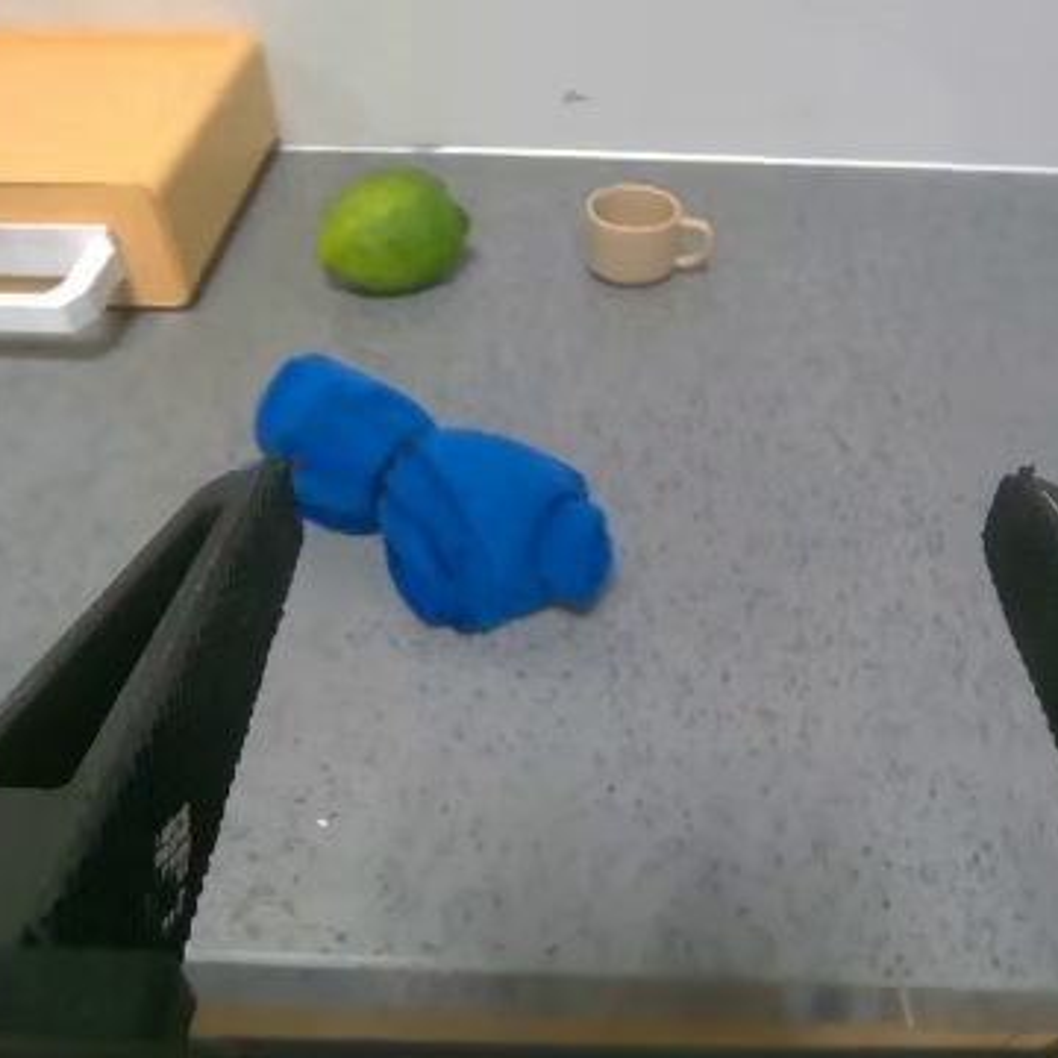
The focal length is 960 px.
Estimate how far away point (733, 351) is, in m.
0.523
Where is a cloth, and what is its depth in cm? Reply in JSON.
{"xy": [480, 509], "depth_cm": 37.2}
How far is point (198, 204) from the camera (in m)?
0.543
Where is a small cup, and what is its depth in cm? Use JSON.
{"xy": [639, 218], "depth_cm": 56.9}
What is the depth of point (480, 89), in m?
0.653
